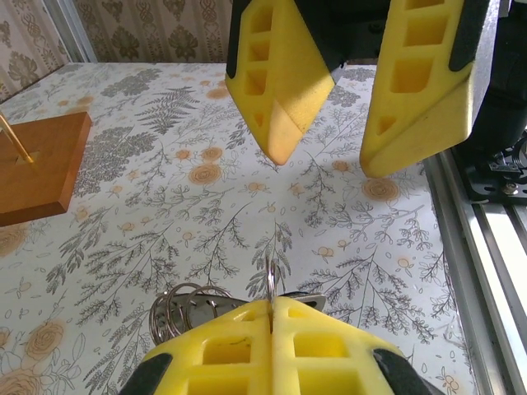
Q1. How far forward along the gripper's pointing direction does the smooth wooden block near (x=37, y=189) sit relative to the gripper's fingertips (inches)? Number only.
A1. 10.1

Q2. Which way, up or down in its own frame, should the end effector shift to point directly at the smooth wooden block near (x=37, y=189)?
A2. down

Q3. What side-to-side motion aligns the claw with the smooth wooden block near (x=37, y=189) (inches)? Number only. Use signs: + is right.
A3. -10.3

